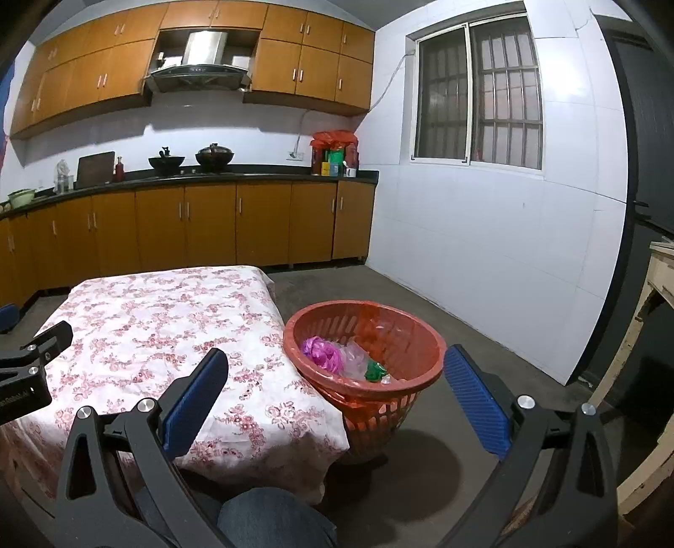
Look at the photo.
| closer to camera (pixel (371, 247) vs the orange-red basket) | The orange-red basket |
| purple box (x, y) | Not in the image |
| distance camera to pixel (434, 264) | 1.7 m |
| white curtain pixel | Not in this picture |
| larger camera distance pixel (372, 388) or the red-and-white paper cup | Red-and-white paper cup not found |
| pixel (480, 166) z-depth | 1.3 m |
